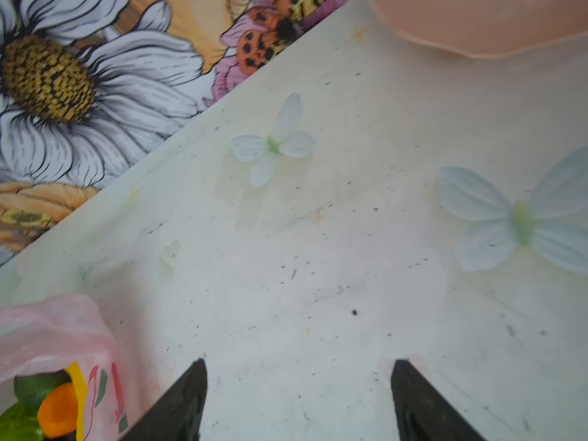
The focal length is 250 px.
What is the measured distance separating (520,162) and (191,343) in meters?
0.352

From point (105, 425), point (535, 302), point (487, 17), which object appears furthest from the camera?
point (105, 425)

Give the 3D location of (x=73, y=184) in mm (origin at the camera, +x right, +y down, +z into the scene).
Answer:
(-363, -55, 420)

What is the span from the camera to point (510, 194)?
18.6 centimetres

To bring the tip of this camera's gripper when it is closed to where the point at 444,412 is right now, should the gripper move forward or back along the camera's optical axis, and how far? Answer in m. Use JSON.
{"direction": "back", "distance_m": 0.029}

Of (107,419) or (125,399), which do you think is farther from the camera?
(125,399)

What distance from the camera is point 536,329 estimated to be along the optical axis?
0.160 m

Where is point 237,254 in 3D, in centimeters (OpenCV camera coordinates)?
(-6.4, 3.7, 28.2)

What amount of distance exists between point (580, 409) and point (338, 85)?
309 mm

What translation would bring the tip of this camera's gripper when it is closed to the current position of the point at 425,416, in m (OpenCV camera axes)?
(0.036, -0.004, -0.026)

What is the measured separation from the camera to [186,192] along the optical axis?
34.4 centimetres

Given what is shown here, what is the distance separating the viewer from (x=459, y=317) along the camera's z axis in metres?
0.180

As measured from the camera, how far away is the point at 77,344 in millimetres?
273

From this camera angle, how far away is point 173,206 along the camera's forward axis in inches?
13.77

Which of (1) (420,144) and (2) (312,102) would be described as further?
(2) (312,102)

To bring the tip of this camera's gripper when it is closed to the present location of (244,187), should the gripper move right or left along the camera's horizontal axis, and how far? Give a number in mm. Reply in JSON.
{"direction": "left", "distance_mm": 60}

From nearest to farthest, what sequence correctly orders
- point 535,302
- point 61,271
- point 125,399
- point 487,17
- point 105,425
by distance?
1. point 535,302
2. point 487,17
3. point 105,425
4. point 125,399
5. point 61,271

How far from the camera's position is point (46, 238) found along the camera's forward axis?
48.9cm

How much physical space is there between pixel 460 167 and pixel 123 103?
15.75 inches

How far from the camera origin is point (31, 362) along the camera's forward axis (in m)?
0.260

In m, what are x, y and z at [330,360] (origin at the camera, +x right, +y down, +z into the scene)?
(0.032, 0.116, 0.212)

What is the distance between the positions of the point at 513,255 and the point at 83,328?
0.418 meters

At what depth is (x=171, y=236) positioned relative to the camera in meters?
0.337

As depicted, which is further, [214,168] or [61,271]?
[61,271]

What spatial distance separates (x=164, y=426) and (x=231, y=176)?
276mm

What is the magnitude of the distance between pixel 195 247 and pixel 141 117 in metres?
0.198

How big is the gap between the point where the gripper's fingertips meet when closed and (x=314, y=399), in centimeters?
15.0
